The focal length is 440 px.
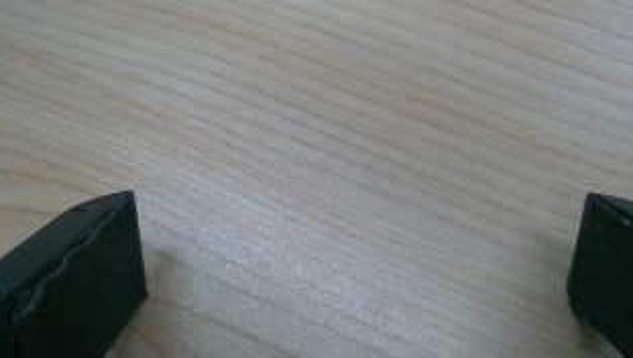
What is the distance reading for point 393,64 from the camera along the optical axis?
12.3 centimetres

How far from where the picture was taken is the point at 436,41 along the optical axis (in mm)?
127

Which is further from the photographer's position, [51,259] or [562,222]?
[562,222]

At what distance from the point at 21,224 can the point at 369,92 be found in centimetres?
9.1

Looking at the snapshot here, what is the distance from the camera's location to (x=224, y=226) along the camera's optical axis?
10.2 cm

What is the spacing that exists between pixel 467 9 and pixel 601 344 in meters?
0.096

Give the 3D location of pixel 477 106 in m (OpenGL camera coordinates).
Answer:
(0.042, 0.019, -0.117)

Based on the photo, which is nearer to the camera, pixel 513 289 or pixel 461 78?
pixel 513 289

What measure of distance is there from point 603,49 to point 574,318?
0.079m

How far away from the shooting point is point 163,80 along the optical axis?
0.397 ft

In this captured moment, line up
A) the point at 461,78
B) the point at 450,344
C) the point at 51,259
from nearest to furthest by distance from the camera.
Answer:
the point at 51,259, the point at 450,344, the point at 461,78

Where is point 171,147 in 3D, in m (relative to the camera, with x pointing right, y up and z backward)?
(-0.036, 0.008, -0.112)

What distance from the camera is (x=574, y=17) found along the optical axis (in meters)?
0.131

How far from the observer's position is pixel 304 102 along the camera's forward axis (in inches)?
4.62

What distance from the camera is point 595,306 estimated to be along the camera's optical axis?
78 millimetres

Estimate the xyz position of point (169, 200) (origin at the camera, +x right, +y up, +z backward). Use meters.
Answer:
(-0.035, -0.005, -0.105)

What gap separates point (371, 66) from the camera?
0.404 feet

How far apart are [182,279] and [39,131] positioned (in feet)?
0.187

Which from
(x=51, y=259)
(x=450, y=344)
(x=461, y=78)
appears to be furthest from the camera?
(x=461, y=78)

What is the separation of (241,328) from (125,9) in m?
0.102

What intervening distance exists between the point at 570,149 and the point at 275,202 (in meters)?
0.075

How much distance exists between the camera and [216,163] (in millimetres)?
109
